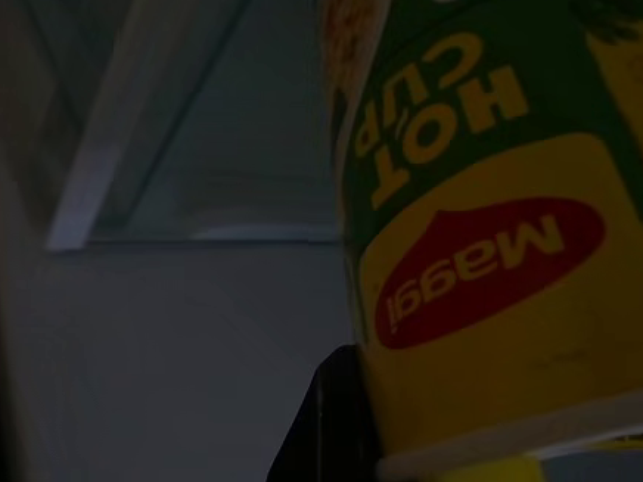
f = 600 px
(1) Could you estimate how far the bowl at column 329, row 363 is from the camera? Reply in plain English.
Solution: This photo doesn't show any bowl.
(2) Estimate the distance that separates the surface at column 471, row 145 and the surface at column 412, row 354. Reply in plain English.
Solution: In the real scene, the surface at column 471, row 145 and the surface at column 412, row 354 are separated by 0.027 meters, point to point.
(3) What's the camera's distance to the cup at column 502, row 198? Reply in plain English.
Solution: The cup at column 502, row 198 is at a depth of 0.071 meters.
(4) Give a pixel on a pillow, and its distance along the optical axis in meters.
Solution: I don't see any pillow in this image.
(5) Kindly provide the distance between the surface at column 419, row 392 and the surface at column 372, row 280. Reply in plain English.
Solution: The direct distance between the surface at column 419, row 392 and the surface at column 372, row 280 works out to 0.018 meters.
